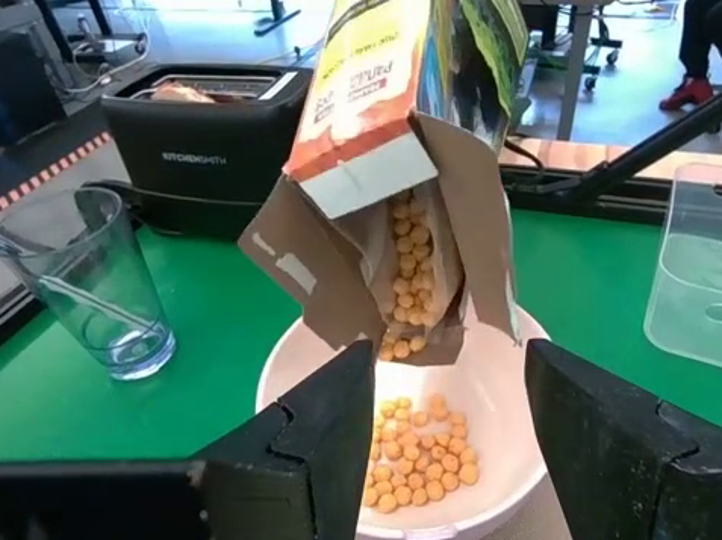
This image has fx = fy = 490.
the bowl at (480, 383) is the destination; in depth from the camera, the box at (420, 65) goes farther
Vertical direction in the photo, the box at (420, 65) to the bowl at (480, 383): down.
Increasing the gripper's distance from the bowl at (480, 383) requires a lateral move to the left.
